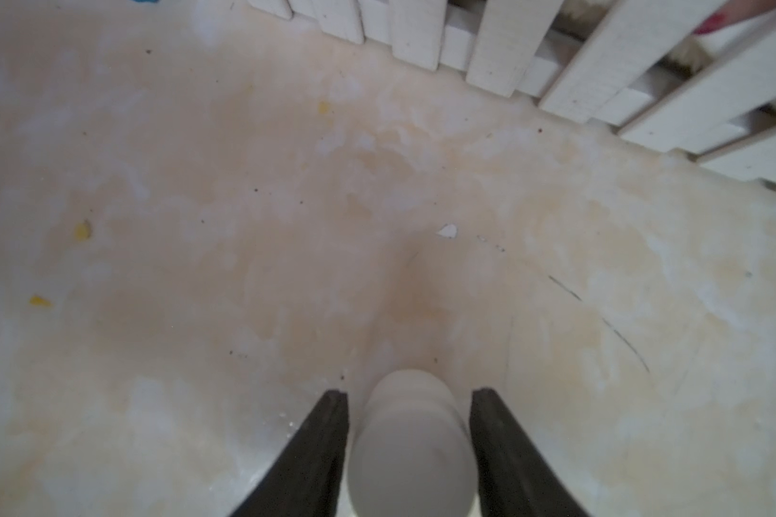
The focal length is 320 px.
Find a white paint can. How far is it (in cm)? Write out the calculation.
Location: (410, 445)
Edges: (353, 443), (469, 443)
Size in pixels = 469 - 353 = 116 px
Physical size ≈ 3.0 cm
Depth = focal length × physical size / size in pixels = 320 × 3.0 / 116 = 8.3 cm
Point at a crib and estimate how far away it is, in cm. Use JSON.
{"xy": [501, 21], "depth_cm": 9.6}
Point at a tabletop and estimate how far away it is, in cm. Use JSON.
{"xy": [191, 193], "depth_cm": 12.6}
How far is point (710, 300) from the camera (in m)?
0.121
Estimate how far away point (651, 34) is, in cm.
8.2
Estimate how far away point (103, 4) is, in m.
0.136
